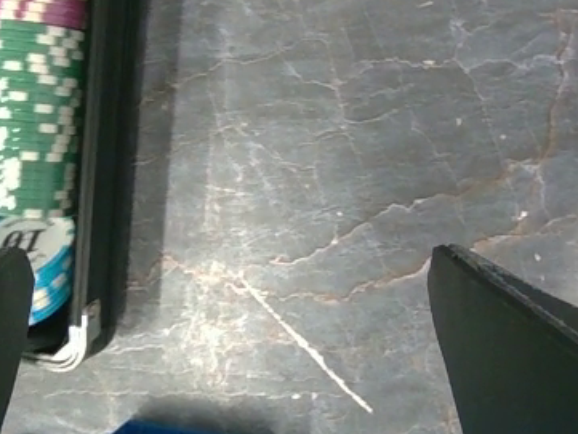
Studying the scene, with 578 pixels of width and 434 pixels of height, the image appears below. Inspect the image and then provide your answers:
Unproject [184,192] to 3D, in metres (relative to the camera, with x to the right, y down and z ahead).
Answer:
(-0.040, -0.009, 0.264)

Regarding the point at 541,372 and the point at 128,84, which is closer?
the point at 541,372

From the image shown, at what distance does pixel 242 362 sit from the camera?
266 mm

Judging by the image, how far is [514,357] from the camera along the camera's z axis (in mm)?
109

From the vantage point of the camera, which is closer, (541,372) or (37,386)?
(541,372)

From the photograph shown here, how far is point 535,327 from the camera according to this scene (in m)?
0.10

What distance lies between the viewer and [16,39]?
22.2 centimetres

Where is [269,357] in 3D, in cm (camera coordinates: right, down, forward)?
(-0.8, 5.2, 26.2)

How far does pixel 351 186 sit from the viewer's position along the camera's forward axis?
0.25 m

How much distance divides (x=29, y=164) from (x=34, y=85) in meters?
0.03

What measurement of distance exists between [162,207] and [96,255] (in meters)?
0.04

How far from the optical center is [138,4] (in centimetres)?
25.4

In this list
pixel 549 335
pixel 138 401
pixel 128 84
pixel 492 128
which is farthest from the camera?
pixel 138 401

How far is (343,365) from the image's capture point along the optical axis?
255 mm

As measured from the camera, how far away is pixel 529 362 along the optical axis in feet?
0.34

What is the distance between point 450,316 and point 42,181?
15.3cm

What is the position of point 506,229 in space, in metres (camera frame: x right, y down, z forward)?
(0.072, 0.004, 0.235)

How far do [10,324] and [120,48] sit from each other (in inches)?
5.38

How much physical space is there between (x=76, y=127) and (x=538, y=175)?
158 mm

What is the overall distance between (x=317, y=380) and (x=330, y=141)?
3.44 inches

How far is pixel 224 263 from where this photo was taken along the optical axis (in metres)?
0.26

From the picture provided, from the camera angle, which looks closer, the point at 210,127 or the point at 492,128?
the point at 492,128

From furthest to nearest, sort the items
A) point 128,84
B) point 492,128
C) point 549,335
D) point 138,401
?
point 138,401
point 128,84
point 492,128
point 549,335
